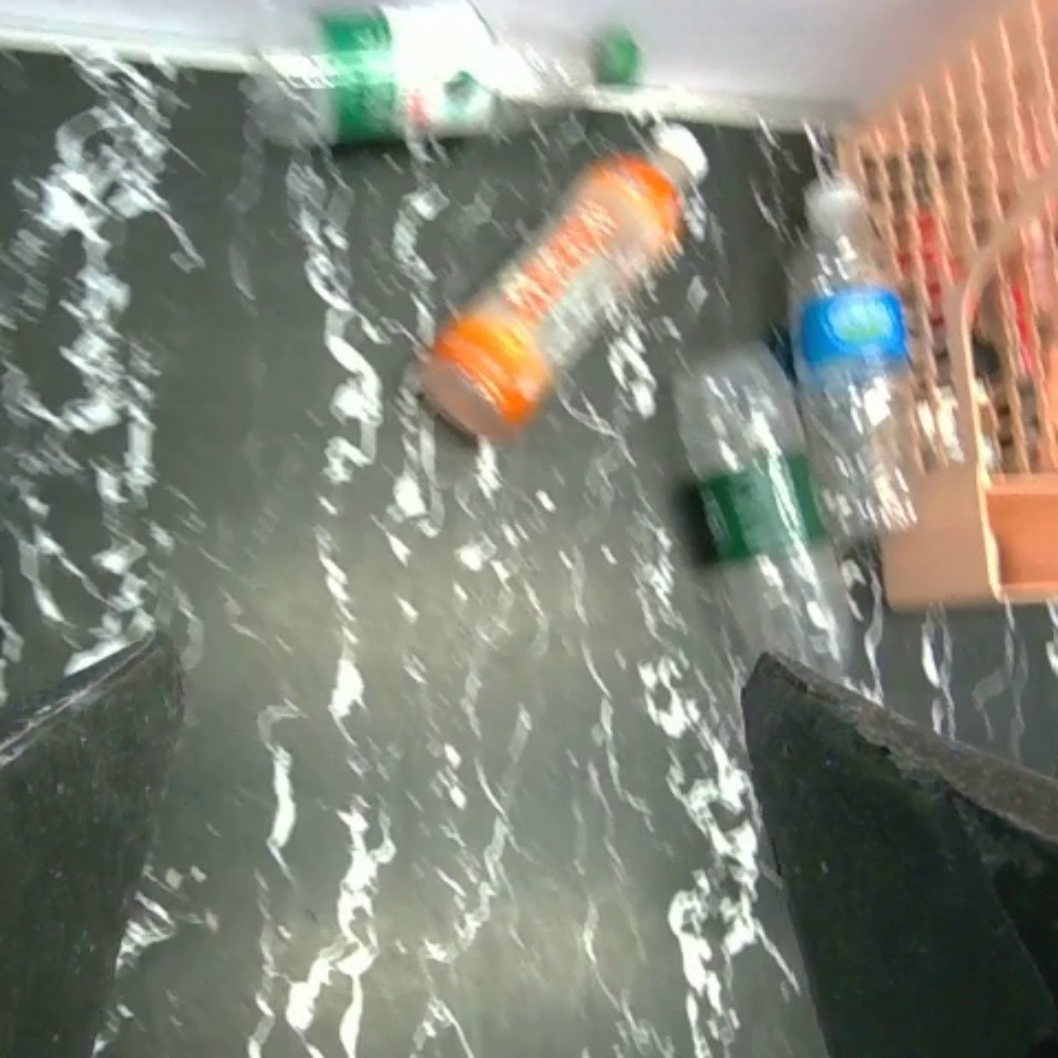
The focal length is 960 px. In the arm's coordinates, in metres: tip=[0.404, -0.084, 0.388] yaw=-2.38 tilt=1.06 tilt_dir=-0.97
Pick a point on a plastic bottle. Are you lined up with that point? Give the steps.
Plastic bottle: pixel (516, 340)
Where the gripper would land, going straight down: (277, 686)
Error right in the picture ≈ 0.110 m
Error up in the picture ≈ 0.177 m
Picture right, in the arm's axes = (cos(yaw), sin(yaw)) = (cos(-2.38), sin(-2.38)) = (-0.724, -0.690)
Picture up, in the arm's axes = (-sin(yaw), cos(yaw)) = (0.690, -0.724)
Move = error right * picture right + error up * picture up = 0.110 * (-0.724, -0.690) + 0.177 * (0.690, -0.724) = (0.042, -0.204) m
Target = tip + move = (0.404, -0.084) + (0.042, -0.204) = (0.446, -0.288) m
Distance to move = sqrt(0.042^2 + (-0.204)^2) = 0.208 m
Lined up (within 0.02 m)? 0.208 >= 0.02, so no
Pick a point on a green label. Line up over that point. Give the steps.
Green label: pixel (763, 497)
Where the gripper would land, going straight down: (277, 686)
Error right in the picture ≈ 0.256 m
Error up in the picture ≈ 0.103 m
Picture right, in the arm's axes = (cos(yaw), sin(yaw)) = (cos(-2.38), sin(-2.38)) = (-0.724, -0.690)
Picture up, in the arm's axes = (-sin(yaw), cos(yaw)) = (0.690, -0.724)
Move = error right * picture right + error up * picture up = 0.256 * (-0.724, -0.690) + 0.103 * (0.690, -0.724) = (-0.114, -0.251) m
Target = tip + move = (0.404, -0.084) + (-0.114, -0.251) = (0.290, -0.335) m
Distance to move = sqrt((-0.114)^2 + (-0.251)^2) = 0.276 m
Lined up before moving (within 0.02 m)? 0.276 >= 0.02, so no
